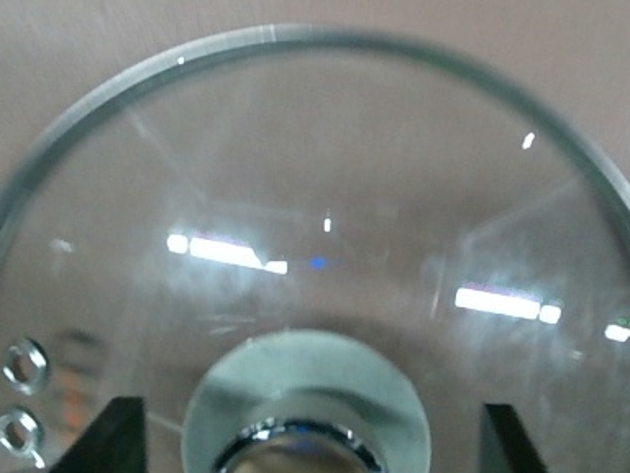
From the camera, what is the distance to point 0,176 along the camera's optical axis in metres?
0.212

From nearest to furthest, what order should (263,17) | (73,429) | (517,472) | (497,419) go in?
(517,472) < (497,419) < (263,17) < (73,429)

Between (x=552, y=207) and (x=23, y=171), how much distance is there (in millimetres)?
173

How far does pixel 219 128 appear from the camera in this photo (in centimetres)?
20.6

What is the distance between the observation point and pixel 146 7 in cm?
20.1

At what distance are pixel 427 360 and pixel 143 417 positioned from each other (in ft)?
0.322

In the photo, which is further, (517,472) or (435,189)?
(435,189)

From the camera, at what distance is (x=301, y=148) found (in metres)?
0.206

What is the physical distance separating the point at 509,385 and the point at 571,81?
10.4 cm

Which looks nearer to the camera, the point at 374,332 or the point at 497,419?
the point at 497,419

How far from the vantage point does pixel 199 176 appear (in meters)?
0.209

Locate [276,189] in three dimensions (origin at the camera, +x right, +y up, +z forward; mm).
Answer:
(-12, 15, 209)

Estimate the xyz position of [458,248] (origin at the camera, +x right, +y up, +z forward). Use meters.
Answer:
(0.048, -0.004, 0.209)

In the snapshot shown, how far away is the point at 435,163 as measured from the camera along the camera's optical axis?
0.205m

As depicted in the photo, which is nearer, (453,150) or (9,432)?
(453,150)

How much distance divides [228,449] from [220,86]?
110mm

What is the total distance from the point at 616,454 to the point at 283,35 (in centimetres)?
18.2

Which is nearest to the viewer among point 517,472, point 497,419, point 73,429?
point 517,472

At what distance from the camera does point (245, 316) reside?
0.216 m

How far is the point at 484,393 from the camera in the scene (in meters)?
0.217

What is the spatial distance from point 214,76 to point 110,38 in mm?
35

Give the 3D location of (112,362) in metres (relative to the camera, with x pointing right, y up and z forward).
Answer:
(-0.068, -0.042, 0.221)

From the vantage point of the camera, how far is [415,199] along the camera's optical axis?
8.16 inches
